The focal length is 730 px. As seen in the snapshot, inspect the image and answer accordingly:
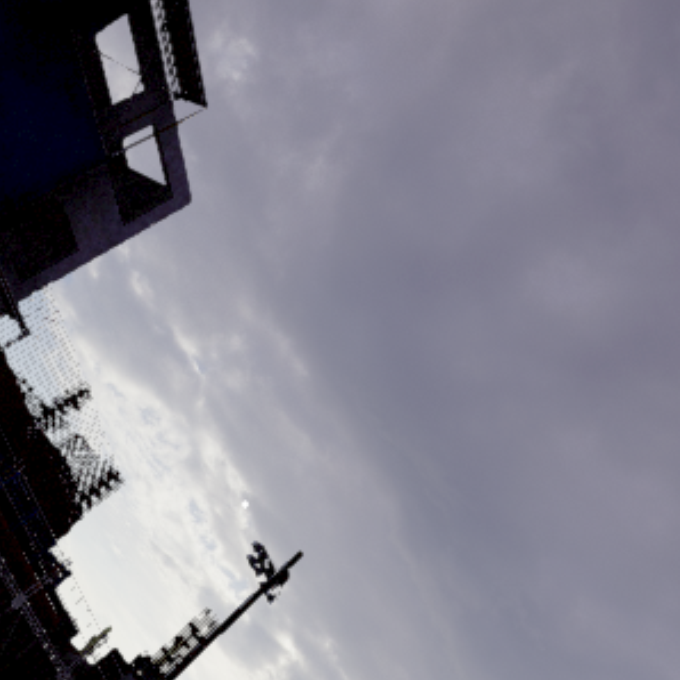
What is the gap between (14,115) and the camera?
17290 mm

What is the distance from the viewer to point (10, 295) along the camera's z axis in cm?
1994

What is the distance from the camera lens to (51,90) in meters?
17.8

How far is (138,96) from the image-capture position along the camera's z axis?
21.9 meters

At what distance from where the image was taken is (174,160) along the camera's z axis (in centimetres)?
2420

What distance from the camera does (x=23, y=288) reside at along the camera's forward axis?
21755 millimetres

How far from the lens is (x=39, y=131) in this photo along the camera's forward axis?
1803cm

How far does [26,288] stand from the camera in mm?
21826
